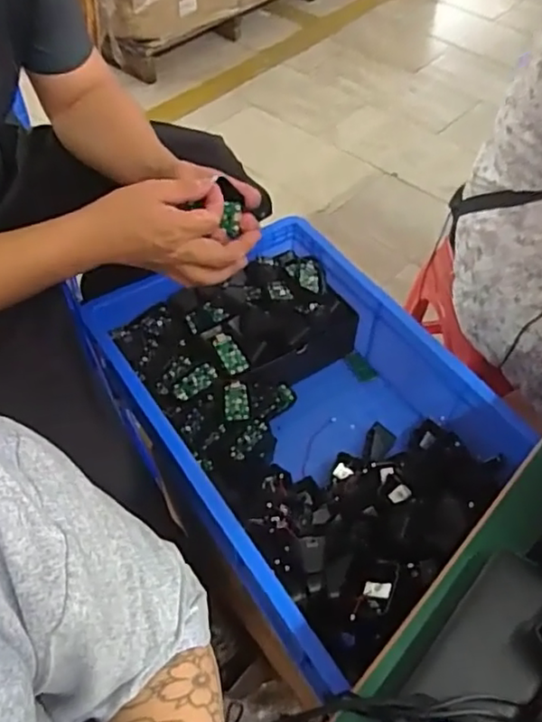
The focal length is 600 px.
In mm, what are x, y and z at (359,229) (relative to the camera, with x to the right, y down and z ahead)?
(257, -376, 1779)

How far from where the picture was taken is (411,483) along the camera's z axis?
2.683 feet

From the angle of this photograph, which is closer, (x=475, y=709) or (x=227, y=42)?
(x=475, y=709)

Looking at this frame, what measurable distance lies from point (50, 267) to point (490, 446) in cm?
58.8

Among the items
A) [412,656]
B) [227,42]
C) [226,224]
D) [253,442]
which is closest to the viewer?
[412,656]

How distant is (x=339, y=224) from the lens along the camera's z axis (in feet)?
5.907

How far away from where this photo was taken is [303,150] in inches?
81.32

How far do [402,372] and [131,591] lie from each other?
0.685m

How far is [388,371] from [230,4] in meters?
2.177

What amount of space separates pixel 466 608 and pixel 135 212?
451mm

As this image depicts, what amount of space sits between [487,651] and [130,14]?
2.354 m

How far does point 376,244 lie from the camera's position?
1.758m

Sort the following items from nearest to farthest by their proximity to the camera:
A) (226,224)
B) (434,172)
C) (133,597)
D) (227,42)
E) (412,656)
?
(133,597) → (412,656) → (226,224) → (434,172) → (227,42)

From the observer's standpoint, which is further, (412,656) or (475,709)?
(412,656)

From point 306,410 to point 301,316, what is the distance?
0.487 ft

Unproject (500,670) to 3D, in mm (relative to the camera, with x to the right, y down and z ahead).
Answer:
(155, 209, 393)

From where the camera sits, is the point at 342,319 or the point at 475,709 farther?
the point at 342,319

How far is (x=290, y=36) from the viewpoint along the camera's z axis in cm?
266.2

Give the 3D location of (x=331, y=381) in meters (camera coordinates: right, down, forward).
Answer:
(0.097, 0.035, 0.975)

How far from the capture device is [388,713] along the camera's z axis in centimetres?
37.3

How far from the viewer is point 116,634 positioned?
0.901 ft

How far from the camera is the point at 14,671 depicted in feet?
0.670

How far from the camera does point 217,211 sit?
619 mm
